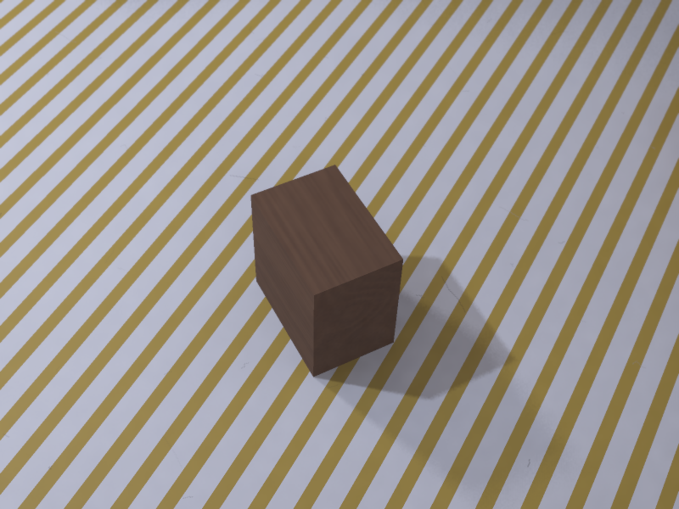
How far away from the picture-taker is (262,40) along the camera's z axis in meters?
0.416

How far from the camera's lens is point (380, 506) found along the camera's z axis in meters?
0.287

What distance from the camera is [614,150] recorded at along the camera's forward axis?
0.380 meters

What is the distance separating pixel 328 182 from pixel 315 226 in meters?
0.018

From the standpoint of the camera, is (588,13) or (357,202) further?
(588,13)

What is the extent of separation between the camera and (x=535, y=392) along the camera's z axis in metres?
0.312

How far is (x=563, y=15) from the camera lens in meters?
0.431

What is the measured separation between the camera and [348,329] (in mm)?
303

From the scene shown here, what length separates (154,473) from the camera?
0.292 m

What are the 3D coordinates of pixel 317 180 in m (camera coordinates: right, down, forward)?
(-0.007, -0.023, 0.308)

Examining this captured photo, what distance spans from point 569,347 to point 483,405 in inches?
1.45

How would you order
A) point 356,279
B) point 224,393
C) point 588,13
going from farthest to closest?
1. point 588,13
2. point 224,393
3. point 356,279

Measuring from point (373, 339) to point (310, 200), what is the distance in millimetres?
48

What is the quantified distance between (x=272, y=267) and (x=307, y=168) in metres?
0.069

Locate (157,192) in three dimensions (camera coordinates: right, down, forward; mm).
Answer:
(-65, -22, 361)

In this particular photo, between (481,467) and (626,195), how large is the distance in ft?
0.413

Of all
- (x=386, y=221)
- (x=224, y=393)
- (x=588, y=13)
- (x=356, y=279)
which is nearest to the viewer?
(x=356, y=279)

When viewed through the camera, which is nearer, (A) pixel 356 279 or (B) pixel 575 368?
(A) pixel 356 279

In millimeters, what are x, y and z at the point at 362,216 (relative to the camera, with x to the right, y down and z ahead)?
(7, -11, 299)

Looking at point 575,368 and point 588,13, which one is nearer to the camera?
point 575,368

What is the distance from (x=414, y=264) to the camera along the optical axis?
1.125ft

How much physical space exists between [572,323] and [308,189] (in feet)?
0.321

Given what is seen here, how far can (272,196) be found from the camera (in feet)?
0.996
